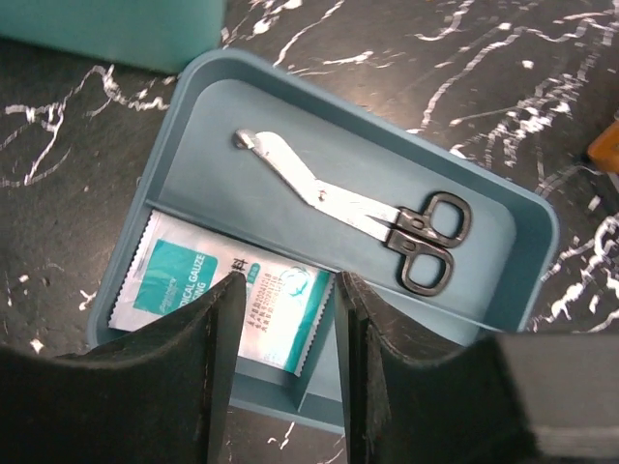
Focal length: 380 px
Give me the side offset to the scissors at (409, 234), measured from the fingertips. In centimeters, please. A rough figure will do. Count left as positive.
-7
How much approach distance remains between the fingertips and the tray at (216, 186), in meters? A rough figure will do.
0.06
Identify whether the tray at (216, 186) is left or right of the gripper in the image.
left
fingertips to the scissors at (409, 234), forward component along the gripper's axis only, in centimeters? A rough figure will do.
6
